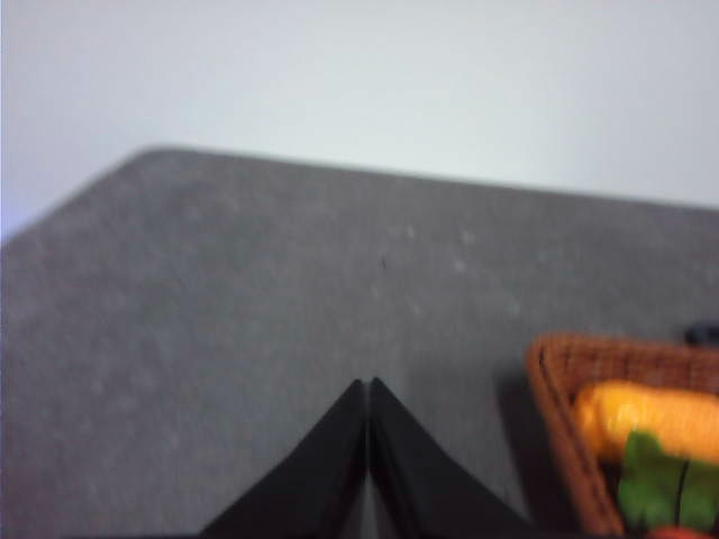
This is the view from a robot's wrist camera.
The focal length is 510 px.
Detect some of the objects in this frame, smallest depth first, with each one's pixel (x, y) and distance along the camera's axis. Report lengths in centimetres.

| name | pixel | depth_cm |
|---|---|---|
| green pepper | [656, 489] | 23.6 |
| yellow corn | [685, 423] | 27.3 |
| brown basket | [558, 366] | 31.3 |

